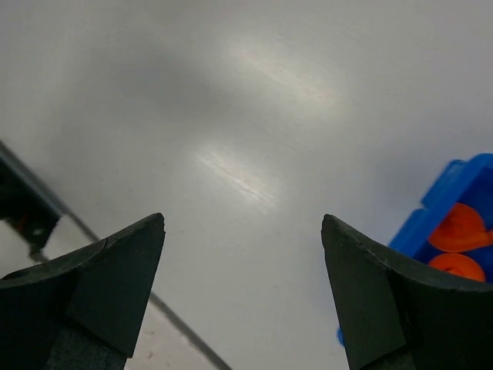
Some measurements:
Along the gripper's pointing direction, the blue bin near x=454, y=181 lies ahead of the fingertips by 65 millimeters.
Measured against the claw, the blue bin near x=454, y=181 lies right.
